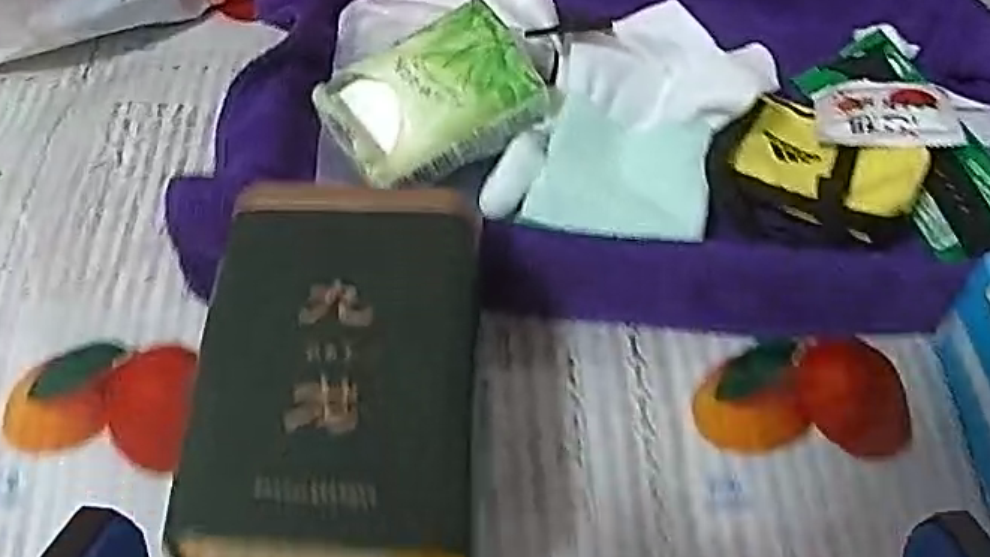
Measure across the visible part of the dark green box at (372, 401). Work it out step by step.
Actual size ≈ 7.8 cm
Edges: (190, 397), (478, 404)
Size in pixels = √((478 - 190)² + (404 - 397)²) = 288 px
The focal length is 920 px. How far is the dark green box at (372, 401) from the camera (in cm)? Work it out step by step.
Depth = focal length × actual size / size in pixels = 920 × 7.8 / 288 = 24.9 cm
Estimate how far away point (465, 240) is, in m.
0.277
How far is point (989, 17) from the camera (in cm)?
43.0
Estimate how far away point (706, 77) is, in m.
0.351
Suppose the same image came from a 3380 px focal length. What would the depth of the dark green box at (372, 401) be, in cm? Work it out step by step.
Depth = focal length × actual size / size in pixels = 3380 × 7.8 / 288 = 91.5 cm
